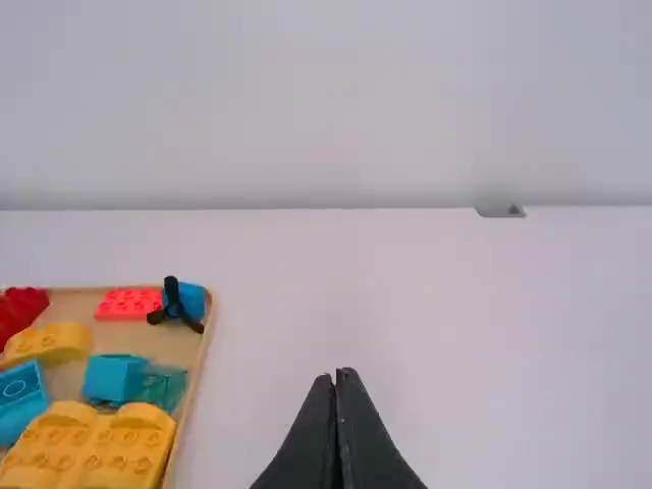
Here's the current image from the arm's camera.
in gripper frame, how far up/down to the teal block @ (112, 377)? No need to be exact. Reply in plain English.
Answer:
In the gripper's own frame, the vertical correction needed to align with the teal block @ (112, 377) is 139 millimetres down.
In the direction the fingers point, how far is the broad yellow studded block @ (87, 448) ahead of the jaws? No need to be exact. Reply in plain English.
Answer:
That'd be 95 millimetres.
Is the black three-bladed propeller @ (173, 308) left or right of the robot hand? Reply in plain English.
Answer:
It's left for the black three-bladed propeller @ (173, 308).
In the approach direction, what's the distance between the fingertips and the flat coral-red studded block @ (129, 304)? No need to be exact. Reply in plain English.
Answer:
Looks like 245 millimetres.
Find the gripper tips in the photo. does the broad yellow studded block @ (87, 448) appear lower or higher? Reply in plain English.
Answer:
In the photo, the broad yellow studded block @ (87, 448) appears lower than the gripper tips.
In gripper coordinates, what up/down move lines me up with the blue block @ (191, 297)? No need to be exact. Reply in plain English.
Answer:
In the tool frame, the vertical correction needed to align with the blue block @ (191, 297) is 125 millimetres down.
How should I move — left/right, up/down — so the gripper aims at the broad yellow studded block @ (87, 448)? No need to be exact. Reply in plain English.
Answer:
That's 154 millimetres left and 147 millimetres down.
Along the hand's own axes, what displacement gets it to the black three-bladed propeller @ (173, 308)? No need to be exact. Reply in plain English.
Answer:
The gripper should go 144 millimetres left, 131 millimetres down and 225 millimetres forward.
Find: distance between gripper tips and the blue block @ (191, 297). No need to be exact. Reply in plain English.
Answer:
The blue block @ (191, 297) is 294 millimetres away.
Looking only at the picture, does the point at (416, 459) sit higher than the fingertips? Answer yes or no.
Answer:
No.
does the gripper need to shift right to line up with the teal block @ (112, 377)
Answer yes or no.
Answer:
No.
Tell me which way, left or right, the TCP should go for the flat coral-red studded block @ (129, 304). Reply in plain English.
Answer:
left
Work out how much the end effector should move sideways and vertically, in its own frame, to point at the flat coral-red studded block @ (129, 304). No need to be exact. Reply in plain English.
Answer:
To line the gripper up with the flat coral-red studded block @ (129, 304) in its own frame, it should move 196 millimetres left and 141 millimetres down.
